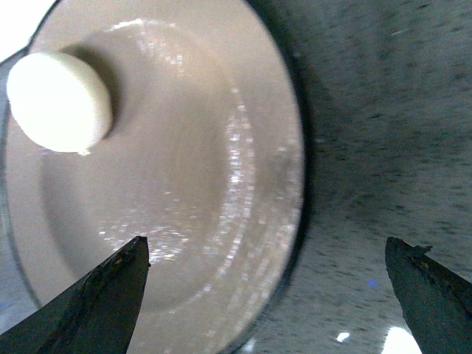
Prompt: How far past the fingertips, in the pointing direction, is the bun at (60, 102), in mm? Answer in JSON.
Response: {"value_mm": 97}

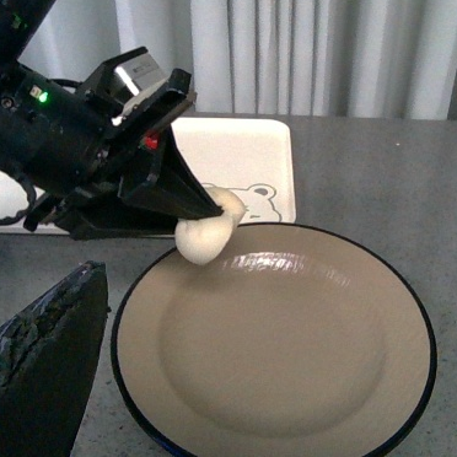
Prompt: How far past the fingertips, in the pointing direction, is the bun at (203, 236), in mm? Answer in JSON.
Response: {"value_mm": 200}

